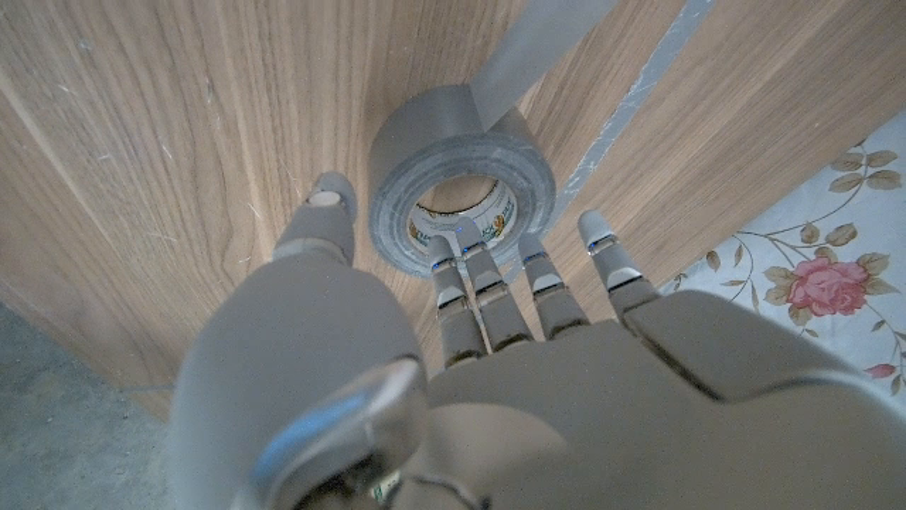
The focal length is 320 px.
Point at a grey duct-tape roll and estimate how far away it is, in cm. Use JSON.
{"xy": [432, 148], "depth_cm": 17.0}
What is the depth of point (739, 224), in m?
0.371
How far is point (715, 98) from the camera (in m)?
0.234
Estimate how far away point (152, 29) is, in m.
0.153
